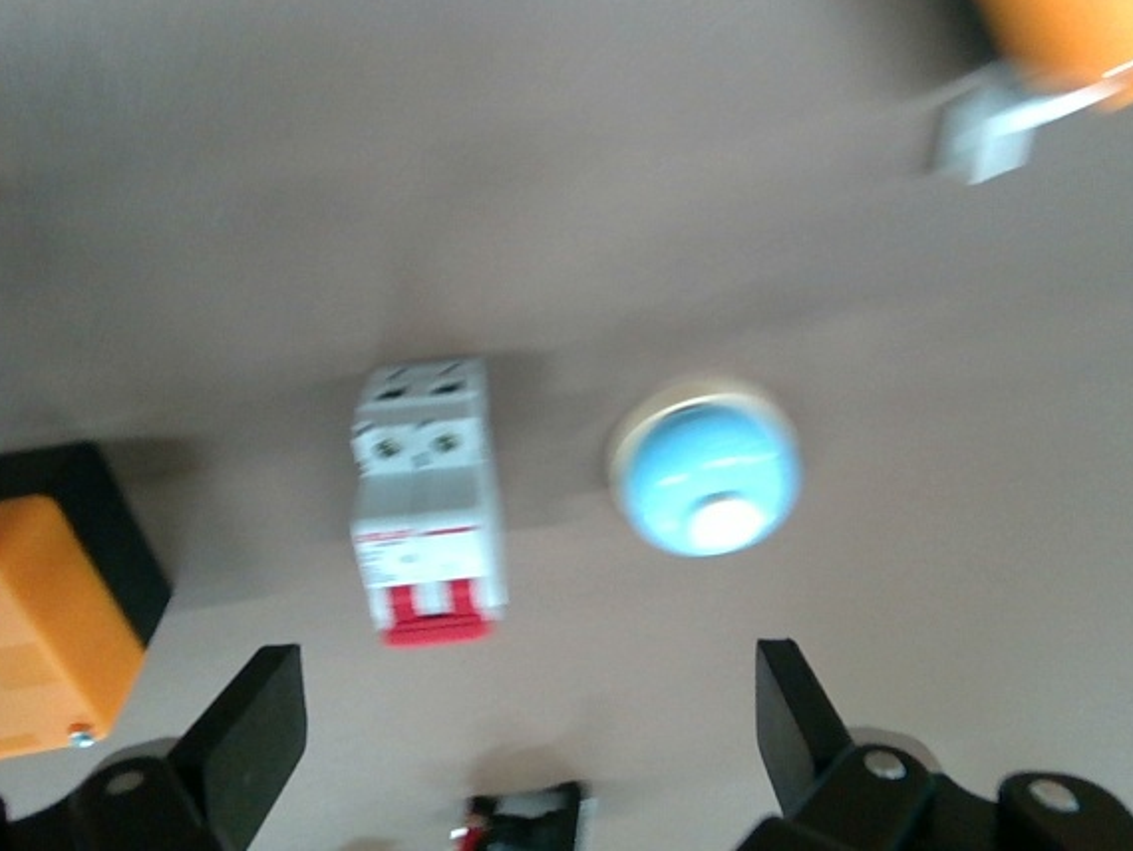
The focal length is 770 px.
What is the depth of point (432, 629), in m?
0.232
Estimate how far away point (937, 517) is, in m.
0.323
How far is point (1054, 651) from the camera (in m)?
0.374
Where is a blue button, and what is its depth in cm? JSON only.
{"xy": [706, 472], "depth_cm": 25.4}
